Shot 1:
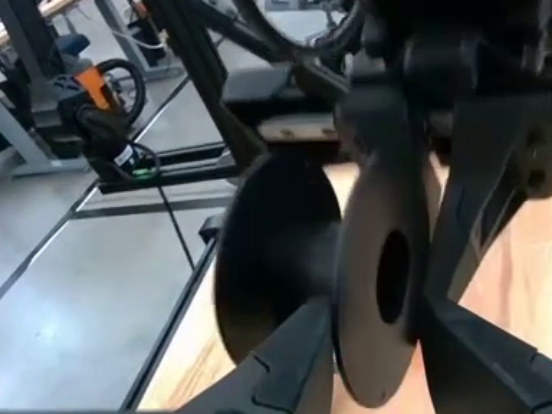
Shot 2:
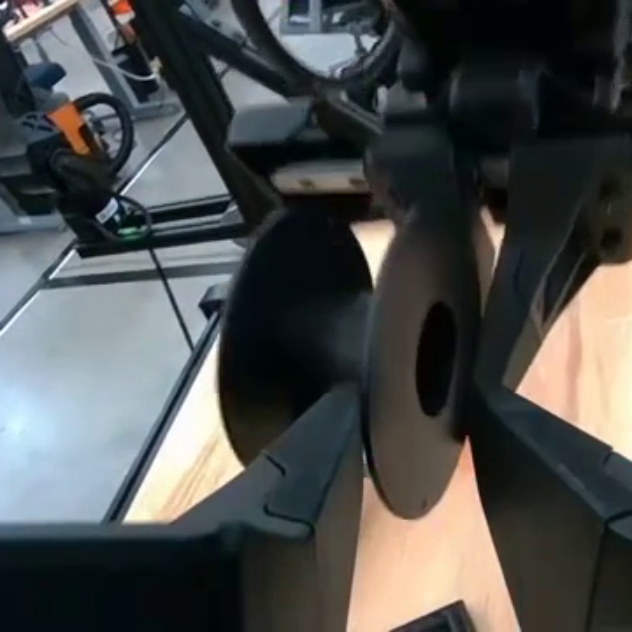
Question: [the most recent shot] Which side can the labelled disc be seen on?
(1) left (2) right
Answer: (2)

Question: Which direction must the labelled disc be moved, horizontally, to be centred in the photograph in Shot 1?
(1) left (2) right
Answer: (1)

